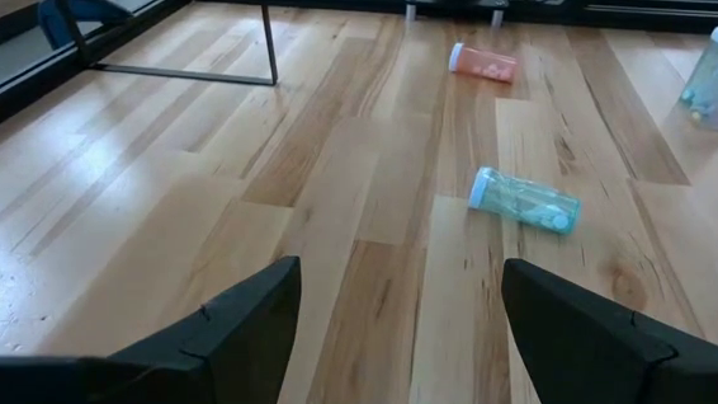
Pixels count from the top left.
further back: point 325,13 or point 147,294	point 325,13
point 97,107 vs point 645,353 depth delta	304 mm
depth reading for point 637,327	67 mm
camera-nearest of point 378,225 and point 529,12	point 378,225
dist point 97,107 to point 147,294	226 mm
distance point 529,12 to point 378,225	395 mm
